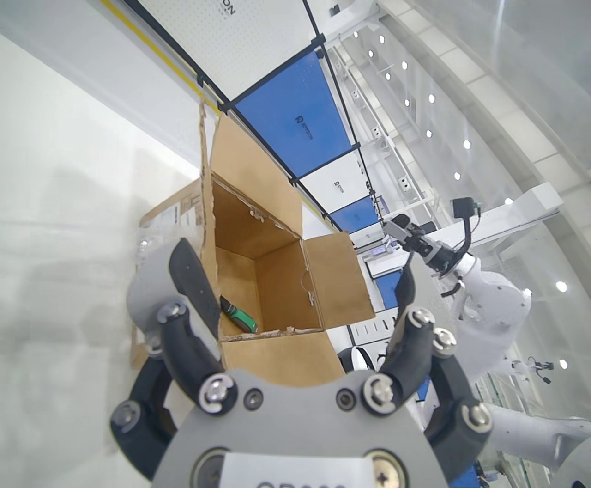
Q: How far does point x=425, y=219 lie from the point of view of this shot? Give it in m. Reply in plain English.
A: Roughly 6.08 meters.
Q: Checking: how far is point x=391, y=76 from my camera right now? Give it in m. Reply in plain English.
A: It's roughly 5.99 meters from the lens.
Q: How much further from the lens than point x=502, y=307 is point x=527, y=159? Give it in m. Reply in plain English.
A: It's 3.61 meters farther away.
Q: please estimate depth for the green handle at pixel x=241, y=318
Give it in m. Reply in plain English.
A: About 0.46 meters.
